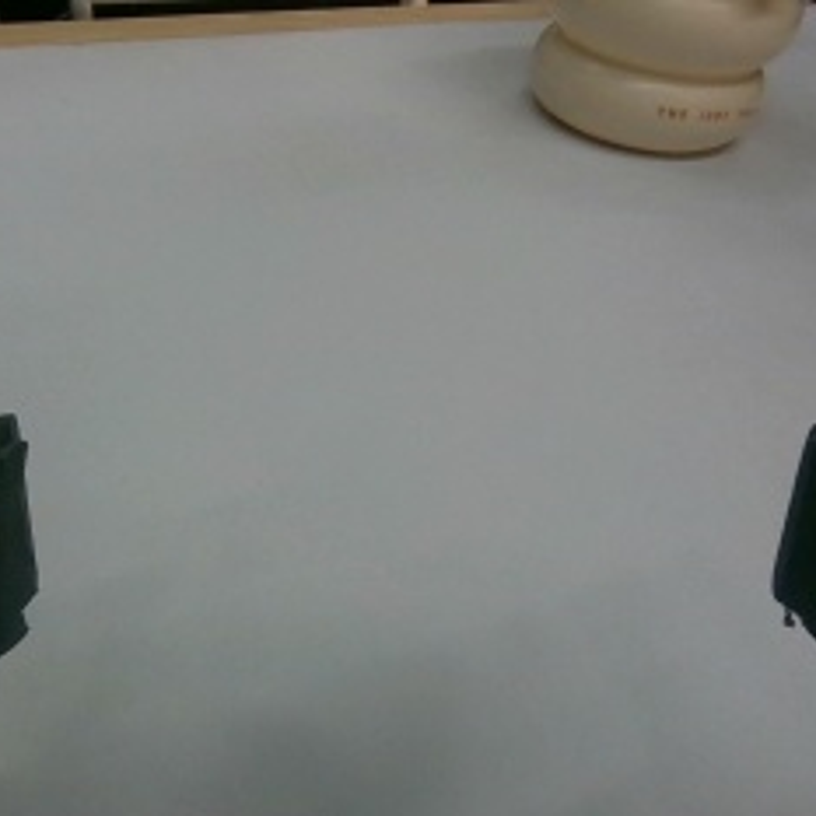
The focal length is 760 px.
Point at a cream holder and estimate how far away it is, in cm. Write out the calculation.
Pixel: (649, 78)
Edge pixels: (534, 77), (761, 77)
Apparent span = 761 - 534 = 227 px
Real span: about 9.3 cm
Distance from the camera = focal length * real span / apparent span = 760 * 9.3 / 227 = 31.1 cm
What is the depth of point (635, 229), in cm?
28.2
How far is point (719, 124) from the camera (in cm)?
31.7
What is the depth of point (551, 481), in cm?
18.8
